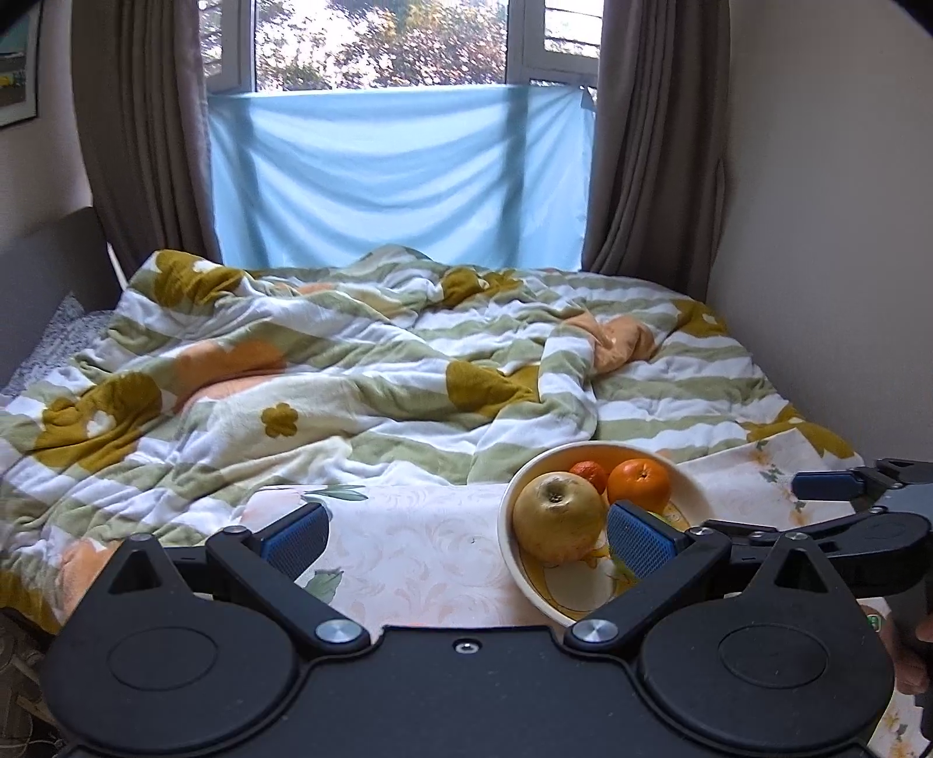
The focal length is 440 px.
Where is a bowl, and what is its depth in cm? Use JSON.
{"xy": [514, 496], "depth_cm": 34.9}
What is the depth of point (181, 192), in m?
1.019
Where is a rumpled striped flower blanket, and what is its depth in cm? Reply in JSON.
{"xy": [349, 373], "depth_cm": 76.6}
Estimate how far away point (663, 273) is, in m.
1.373
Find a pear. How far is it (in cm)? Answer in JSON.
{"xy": [559, 515], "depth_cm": 30.0}
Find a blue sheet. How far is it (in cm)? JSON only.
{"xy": [396, 174], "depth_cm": 127.5}
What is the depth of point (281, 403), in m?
0.697
